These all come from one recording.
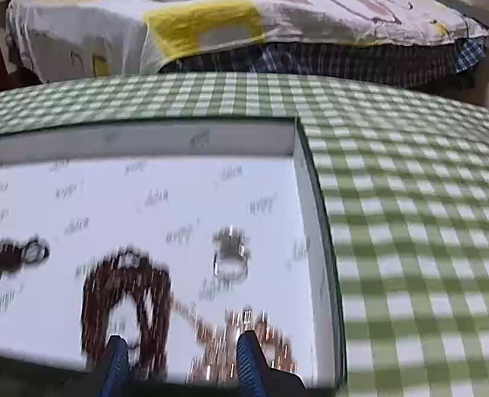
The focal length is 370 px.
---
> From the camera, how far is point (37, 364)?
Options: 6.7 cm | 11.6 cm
11.6 cm
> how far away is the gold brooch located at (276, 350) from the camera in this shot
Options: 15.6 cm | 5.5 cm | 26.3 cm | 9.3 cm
15.6 cm
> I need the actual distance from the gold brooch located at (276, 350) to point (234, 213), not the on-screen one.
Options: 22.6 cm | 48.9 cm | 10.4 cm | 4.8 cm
10.4 cm
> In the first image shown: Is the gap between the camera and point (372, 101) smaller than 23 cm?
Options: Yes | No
No
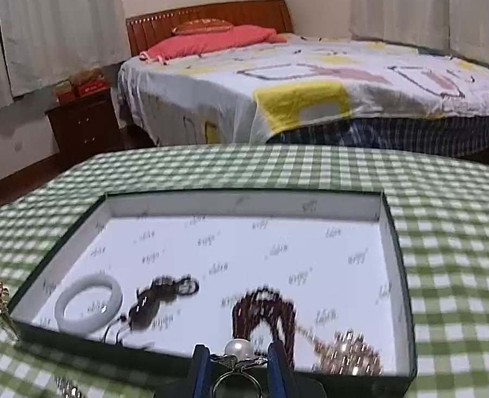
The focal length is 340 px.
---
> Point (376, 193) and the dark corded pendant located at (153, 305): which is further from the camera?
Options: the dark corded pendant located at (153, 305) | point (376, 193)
point (376, 193)
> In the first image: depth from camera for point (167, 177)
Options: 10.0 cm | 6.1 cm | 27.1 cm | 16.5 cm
27.1 cm
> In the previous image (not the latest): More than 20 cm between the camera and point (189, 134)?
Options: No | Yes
Yes
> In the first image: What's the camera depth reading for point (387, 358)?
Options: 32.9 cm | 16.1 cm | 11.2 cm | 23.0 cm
16.1 cm
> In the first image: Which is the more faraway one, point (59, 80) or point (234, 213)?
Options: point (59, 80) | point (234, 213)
point (59, 80)
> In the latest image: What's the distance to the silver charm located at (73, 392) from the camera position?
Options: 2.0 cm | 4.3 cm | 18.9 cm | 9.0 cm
18.9 cm
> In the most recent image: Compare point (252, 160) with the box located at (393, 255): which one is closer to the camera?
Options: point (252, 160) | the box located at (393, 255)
the box located at (393, 255)
